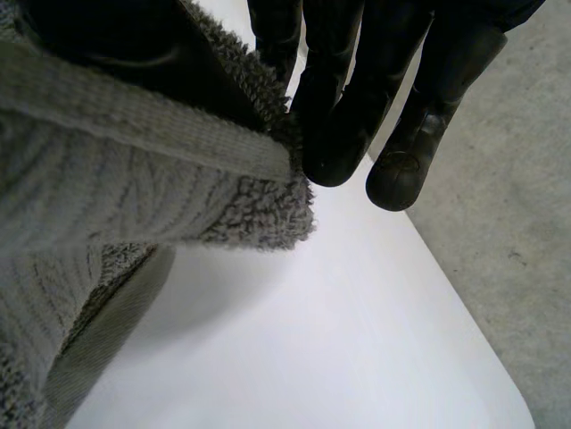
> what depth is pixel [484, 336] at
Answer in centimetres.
57.9 cm
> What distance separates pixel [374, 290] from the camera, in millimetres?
374 mm
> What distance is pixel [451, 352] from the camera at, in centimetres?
43.9 cm
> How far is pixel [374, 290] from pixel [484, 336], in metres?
0.337 m
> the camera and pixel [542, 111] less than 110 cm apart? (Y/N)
Y
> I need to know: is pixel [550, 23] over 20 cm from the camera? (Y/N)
Y
